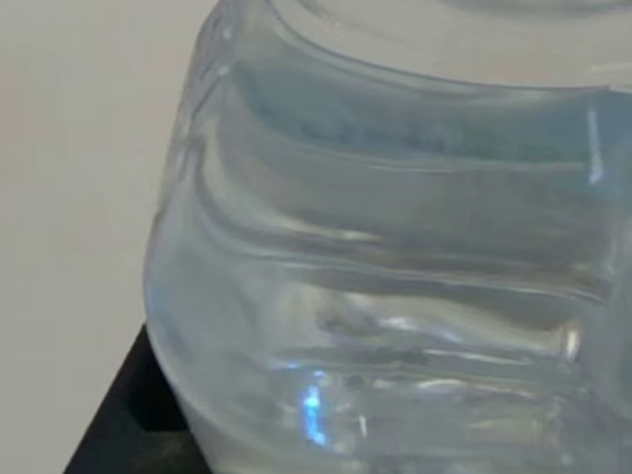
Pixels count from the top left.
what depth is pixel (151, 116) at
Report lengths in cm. 27.2 centimeters
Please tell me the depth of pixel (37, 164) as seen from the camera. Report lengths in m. 0.261 meters
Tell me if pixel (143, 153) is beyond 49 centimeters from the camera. No
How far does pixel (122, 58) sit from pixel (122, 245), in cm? 8.7 centimeters
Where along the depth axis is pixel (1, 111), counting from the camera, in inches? 11.0 inches
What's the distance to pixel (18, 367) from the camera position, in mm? 214 millimeters
